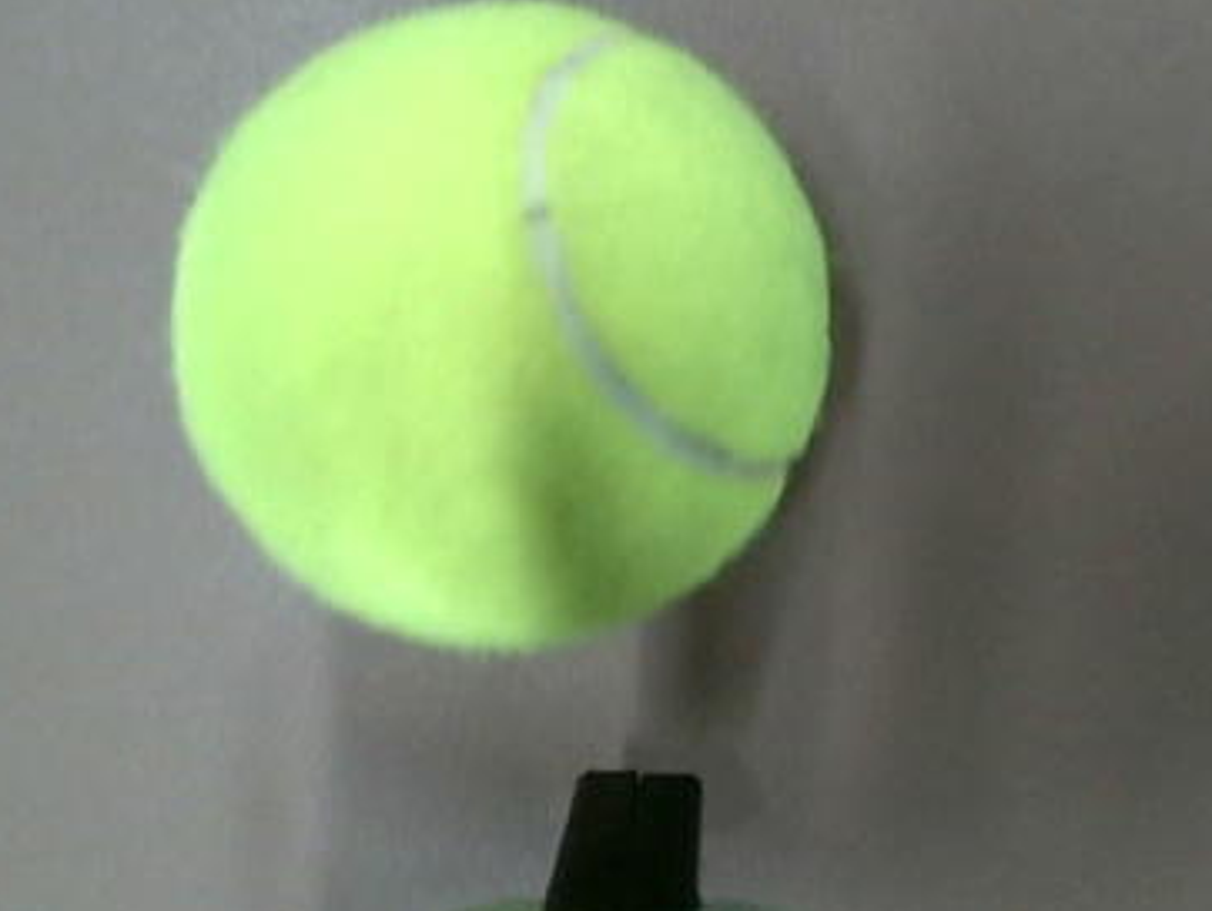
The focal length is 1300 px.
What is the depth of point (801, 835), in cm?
17.6
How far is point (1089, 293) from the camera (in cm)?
17.1
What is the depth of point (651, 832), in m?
0.145
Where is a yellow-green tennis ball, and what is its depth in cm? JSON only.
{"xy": [500, 343], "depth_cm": 11.9}
